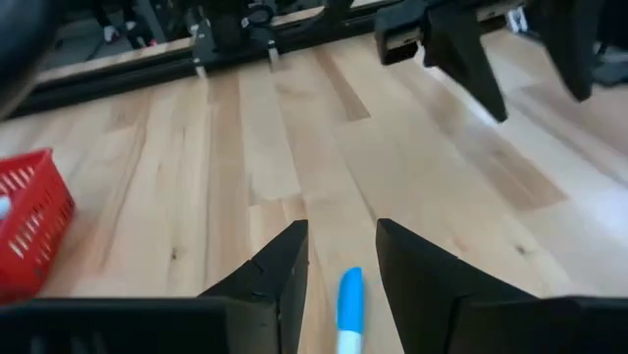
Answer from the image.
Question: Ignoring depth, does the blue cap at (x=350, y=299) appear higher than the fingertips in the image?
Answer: No.

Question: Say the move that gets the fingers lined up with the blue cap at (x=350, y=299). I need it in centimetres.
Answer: Slide 0.9 centimetres to the right and 6.7 centimetres down.

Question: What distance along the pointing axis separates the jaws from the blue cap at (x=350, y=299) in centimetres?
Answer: Roughly 4.7 centimetres.

